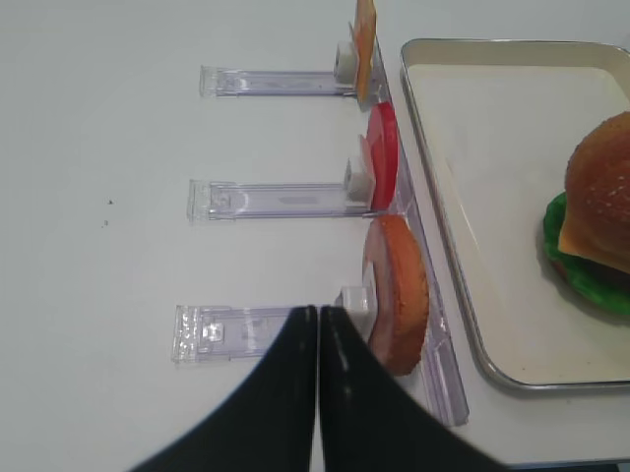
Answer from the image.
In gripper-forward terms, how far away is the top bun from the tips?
17 cm
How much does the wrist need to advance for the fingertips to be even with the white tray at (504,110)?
37 cm
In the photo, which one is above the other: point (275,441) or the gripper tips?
the gripper tips
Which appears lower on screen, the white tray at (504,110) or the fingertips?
the fingertips
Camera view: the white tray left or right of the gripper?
right
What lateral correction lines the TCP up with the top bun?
17 cm to the right
